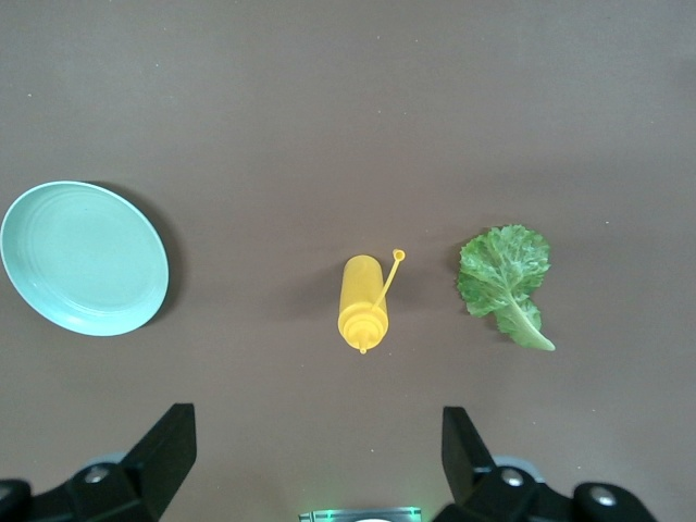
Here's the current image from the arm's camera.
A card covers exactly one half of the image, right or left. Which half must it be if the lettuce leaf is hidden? right
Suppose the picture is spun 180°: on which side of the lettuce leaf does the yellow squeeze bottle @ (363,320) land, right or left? right
